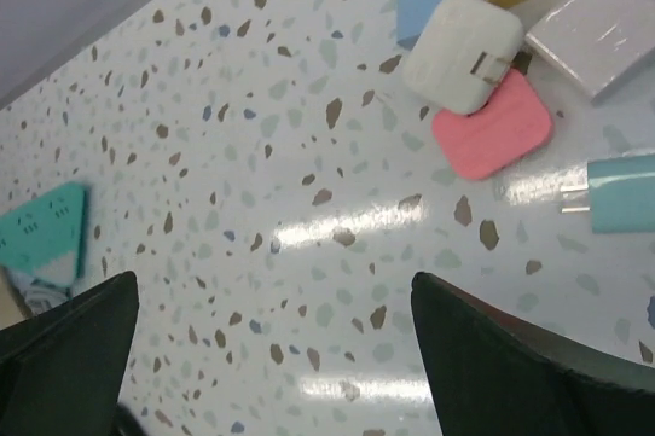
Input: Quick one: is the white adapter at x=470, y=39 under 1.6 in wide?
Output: no
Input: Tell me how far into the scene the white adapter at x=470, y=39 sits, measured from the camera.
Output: about 0.29 m
